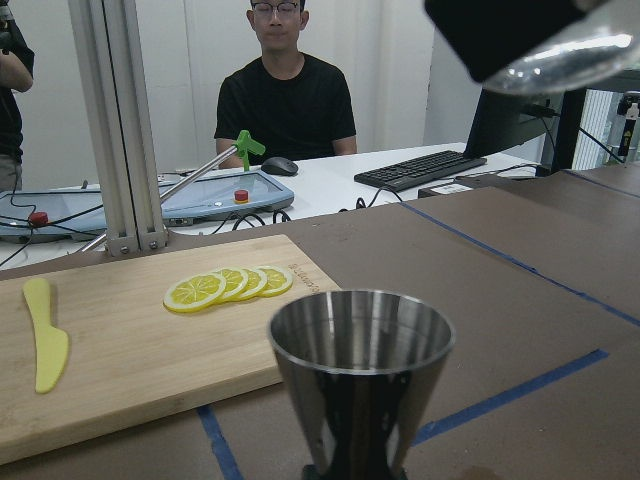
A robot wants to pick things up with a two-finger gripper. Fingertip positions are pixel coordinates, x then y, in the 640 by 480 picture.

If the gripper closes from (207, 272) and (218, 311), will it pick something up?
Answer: Yes

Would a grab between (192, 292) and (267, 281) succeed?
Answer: No

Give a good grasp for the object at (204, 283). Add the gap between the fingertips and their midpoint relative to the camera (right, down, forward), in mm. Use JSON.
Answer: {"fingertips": [[190, 273], [218, 315]], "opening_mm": 89, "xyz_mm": [-111, 48, 442]}

